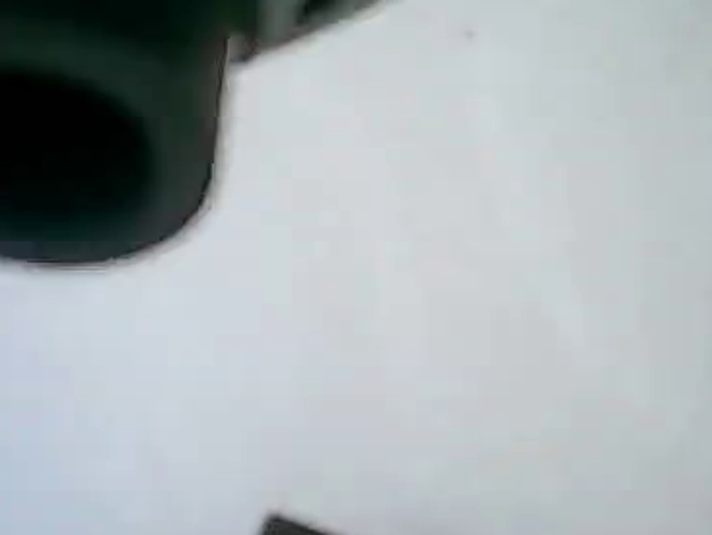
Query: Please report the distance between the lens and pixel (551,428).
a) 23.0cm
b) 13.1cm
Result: a
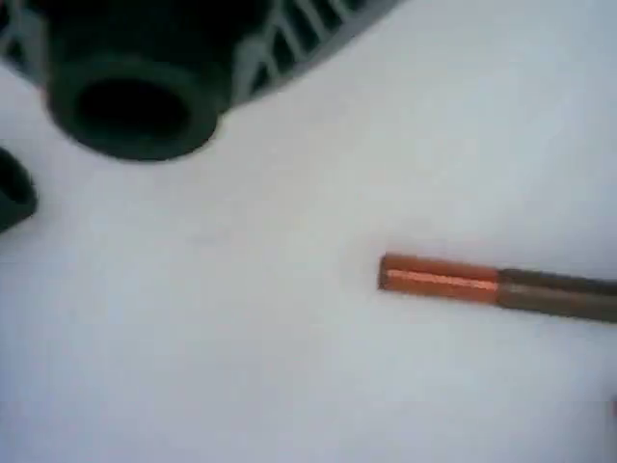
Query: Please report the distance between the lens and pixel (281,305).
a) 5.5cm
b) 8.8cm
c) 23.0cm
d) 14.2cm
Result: c
